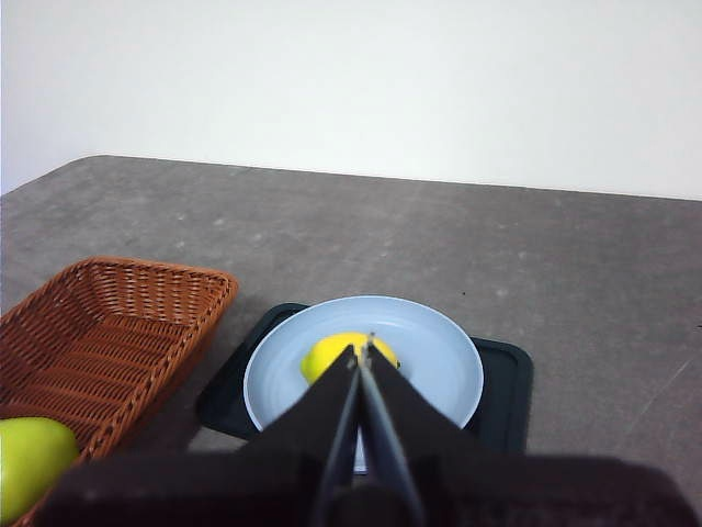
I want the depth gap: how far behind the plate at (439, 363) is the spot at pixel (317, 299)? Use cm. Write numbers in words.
Eleven centimetres

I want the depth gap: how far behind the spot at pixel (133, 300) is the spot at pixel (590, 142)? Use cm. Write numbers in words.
Seventeen centimetres

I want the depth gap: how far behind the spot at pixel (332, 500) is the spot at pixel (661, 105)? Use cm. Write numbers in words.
Fifty-seven centimetres

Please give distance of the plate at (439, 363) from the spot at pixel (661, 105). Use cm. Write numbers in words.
Forty-eight centimetres

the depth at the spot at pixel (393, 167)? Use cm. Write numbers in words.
Eighty centimetres

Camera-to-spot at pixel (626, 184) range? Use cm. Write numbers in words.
Seventy-one centimetres

